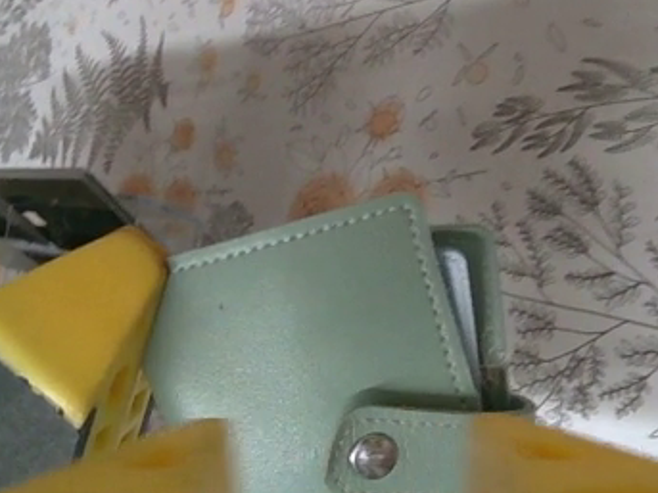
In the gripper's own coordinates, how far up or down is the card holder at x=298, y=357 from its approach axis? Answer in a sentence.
For the arm to point straight at the card holder at x=298, y=357, its up/down shift in gripper coordinates is 3.5 cm down.

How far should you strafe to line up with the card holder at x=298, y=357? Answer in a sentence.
With respect to the gripper tips, the lateral displacement of the card holder at x=298, y=357 is 1.0 cm left.

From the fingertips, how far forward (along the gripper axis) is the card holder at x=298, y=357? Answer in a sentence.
The axial distance from the jaws to the card holder at x=298, y=357 is 6.0 cm.

